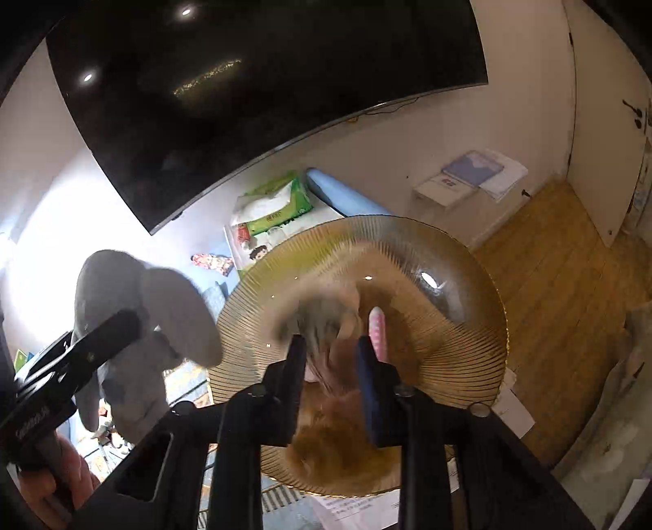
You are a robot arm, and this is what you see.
What depth would a depth sensor at the camera report for the spot at 287,80?
Answer: 31.7 centimeters
Which is farther from the spot the photo was taken from, the spot at 528,356 or the spot at 270,85?
Answer: the spot at 528,356
How far away from the viewer does the spot at 227,414 sit?
Answer: 6.4 centimeters
How far away from the viewer does the spot at 404,439 sit?
Answer: 6.3 centimeters
Please report the distance between the lens and the spot at 298,179.
Answer: 45.8 centimeters
If I'm looking through this camera, how far away is the spot at 406,129?
Answer: 59.1 centimeters
How far is the spot at 406,129 located from the spot at 287,80?
Answer: 40.4 centimeters
Please determine how far apart the spot at 404,439 and the spot at 528,356 are.
Answer: 114.7 centimeters
